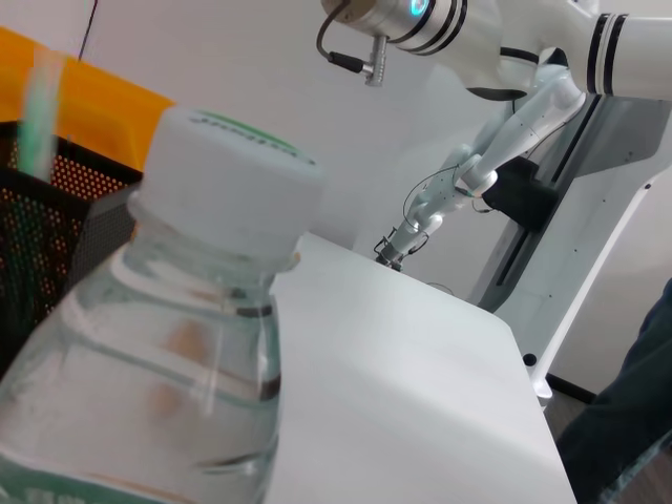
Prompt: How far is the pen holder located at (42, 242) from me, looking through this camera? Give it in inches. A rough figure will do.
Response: The depth of the pen holder located at (42, 242) is 10 inches.

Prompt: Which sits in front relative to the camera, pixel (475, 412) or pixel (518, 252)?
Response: For pixel (475, 412) versus pixel (518, 252), closer to the camera is pixel (475, 412).

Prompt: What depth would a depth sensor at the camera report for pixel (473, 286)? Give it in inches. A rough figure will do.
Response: Relative to the camera, pixel (473, 286) sits at a depth of 86 inches.

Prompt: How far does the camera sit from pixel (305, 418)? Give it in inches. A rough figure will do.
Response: The distance between the lens and pixel (305, 418) is 15 inches.

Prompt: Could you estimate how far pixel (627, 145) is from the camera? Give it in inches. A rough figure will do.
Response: Measured from the camera, pixel (627, 145) is 70 inches away.

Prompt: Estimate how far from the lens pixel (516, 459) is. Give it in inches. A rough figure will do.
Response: Seen from the camera, pixel (516, 459) lies at a depth of 17 inches.

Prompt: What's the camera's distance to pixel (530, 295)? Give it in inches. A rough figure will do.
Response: Pixel (530, 295) has a depth from the camera of 75 inches.

